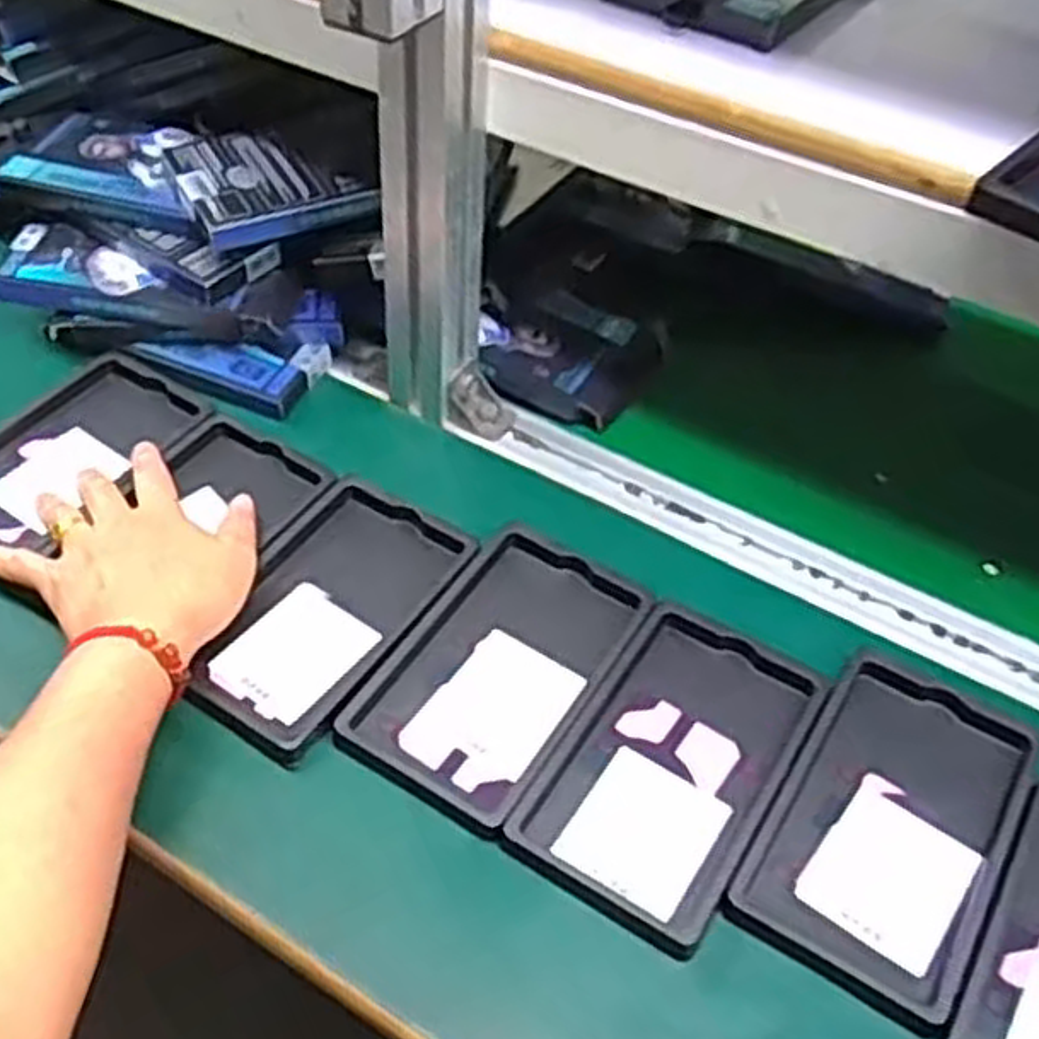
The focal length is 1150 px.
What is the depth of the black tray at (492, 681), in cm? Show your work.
Opposite edges: (573, 557), (410, 788)
Physical size ≈ 14.0 cm
Apparent size = √((573 − 410)² + (788 − 557)²) = 283 px
Distance from the camera = focal length × physical size ÷ apparent size = 1150 × 14.0 ÷ 283 = 56.9 cm
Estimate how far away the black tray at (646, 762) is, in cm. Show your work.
Opposite edges: (761, 650), (594, 902)
Physical size ≈ 14.0 cm
Apparent size = √((761 − 594)² + (902 − 650)²) = 302 px
Distance from the camera = focal length × physical size ÷ apparent size = 1150 × 14.0 ÷ 302 = 53.3 cm
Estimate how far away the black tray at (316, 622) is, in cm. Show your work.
Opposite edges: (418, 513), (229, 725)
Physical size ≈ 14.6 cm
Apparent size = √((418 − 229)² + (725 − 513)²) = 284 px
Distance from the camera = focal length × physical size ÷ apparent size = 1150 × 14.6 ÷ 284 = 59.1 cm
